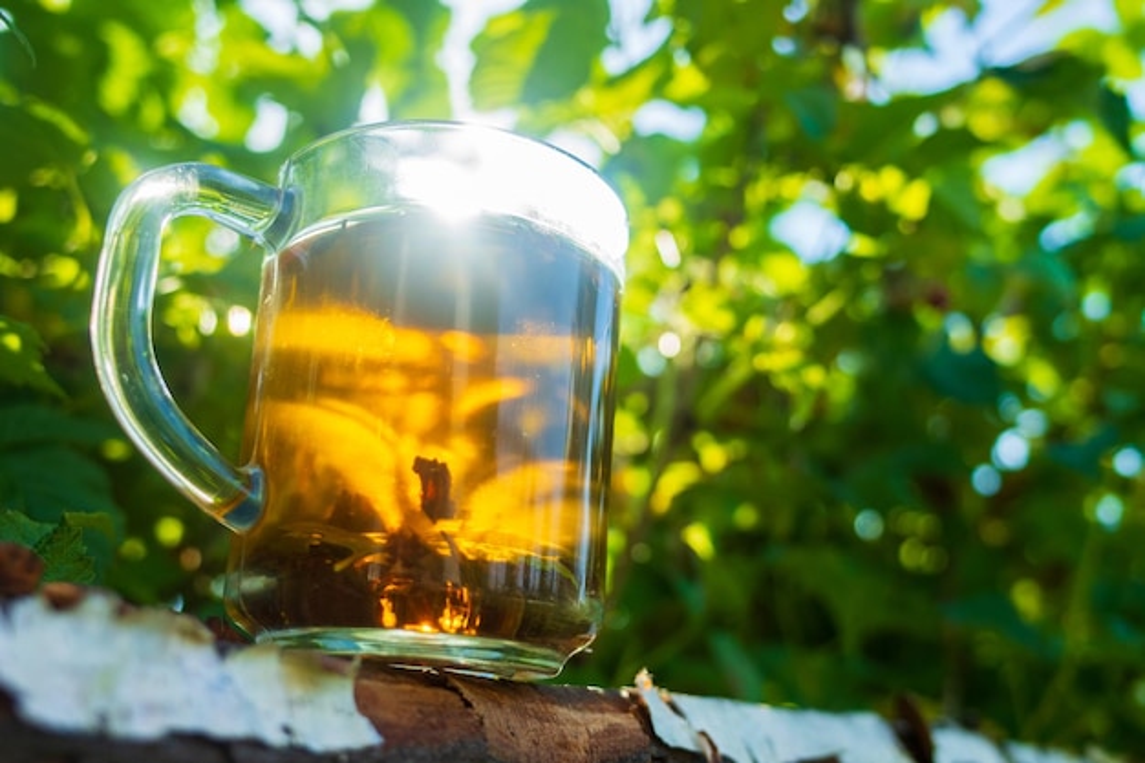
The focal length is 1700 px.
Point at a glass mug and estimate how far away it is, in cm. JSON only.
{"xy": [399, 392], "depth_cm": 32.4}
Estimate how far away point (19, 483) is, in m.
0.404
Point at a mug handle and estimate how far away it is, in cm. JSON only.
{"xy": [136, 324], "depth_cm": 33.0}
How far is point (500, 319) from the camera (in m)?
0.330
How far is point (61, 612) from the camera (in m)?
0.267
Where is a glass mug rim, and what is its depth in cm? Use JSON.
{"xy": [516, 174], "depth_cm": 33.9}
